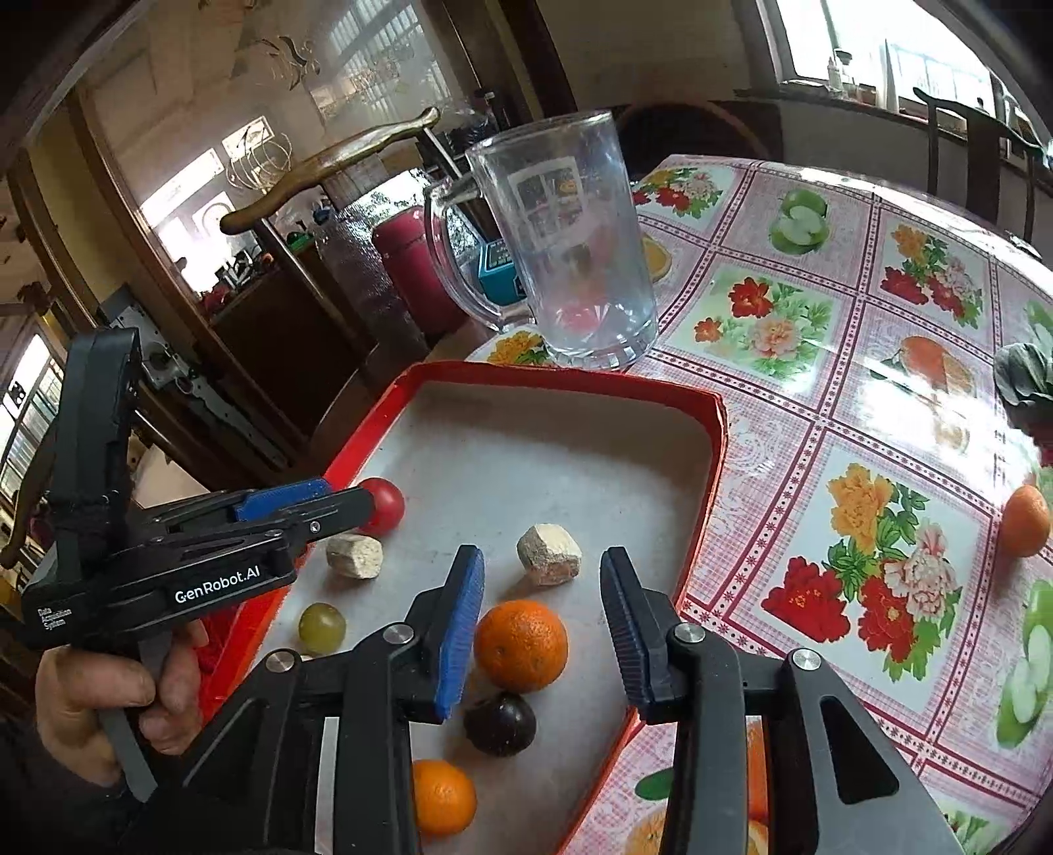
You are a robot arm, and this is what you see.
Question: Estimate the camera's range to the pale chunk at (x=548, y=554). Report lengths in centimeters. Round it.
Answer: It's about 16 centimeters away.

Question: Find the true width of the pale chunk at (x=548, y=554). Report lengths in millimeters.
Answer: Best guess: 23 millimeters.

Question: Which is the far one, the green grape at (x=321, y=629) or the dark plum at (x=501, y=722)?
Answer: The green grape is more distant.

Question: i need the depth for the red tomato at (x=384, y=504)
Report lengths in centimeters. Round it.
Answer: Around 21 centimeters.

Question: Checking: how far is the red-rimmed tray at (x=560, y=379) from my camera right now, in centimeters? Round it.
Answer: About 22 centimeters from the camera.

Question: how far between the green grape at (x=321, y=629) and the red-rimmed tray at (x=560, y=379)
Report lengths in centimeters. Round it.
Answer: About 18 centimeters, straight-line.

